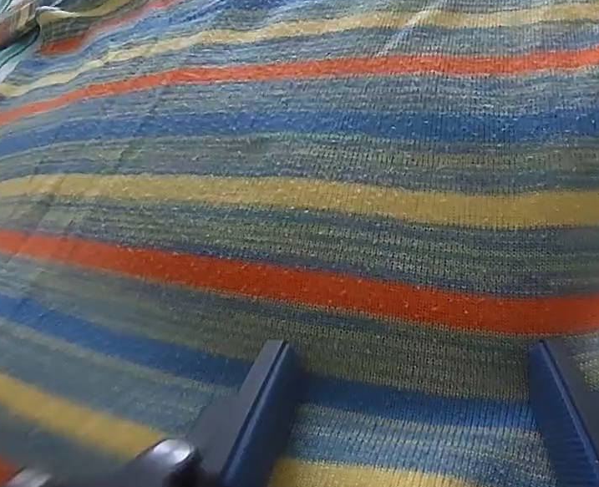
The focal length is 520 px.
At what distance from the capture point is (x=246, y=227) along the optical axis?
0.462 feet

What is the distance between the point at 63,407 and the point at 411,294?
0.326ft

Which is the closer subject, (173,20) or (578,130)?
(578,130)

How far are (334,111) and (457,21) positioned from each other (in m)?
0.061

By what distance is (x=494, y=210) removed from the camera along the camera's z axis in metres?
0.121

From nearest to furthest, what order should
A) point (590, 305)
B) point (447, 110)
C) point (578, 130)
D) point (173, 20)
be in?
point (590, 305)
point (578, 130)
point (447, 110)
point (173, 20)

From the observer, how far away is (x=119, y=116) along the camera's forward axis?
0.195 meters

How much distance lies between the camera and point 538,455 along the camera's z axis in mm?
91

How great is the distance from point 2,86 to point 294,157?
25.3 centimetres

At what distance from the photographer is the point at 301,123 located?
0.157 meters

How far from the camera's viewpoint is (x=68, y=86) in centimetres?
24.0

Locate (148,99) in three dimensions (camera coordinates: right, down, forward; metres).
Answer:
(-0.062, -0.055, 0.194)

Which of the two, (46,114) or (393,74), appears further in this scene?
(46,114)

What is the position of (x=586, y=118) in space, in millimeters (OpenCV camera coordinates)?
(77, -34, 122)

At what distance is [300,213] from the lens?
0.138 meters

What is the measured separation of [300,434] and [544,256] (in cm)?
7.0

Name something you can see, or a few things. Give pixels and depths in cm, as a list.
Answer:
- striped sweater (320, 163): 14.5 cm

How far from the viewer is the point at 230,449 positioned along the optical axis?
0.081m
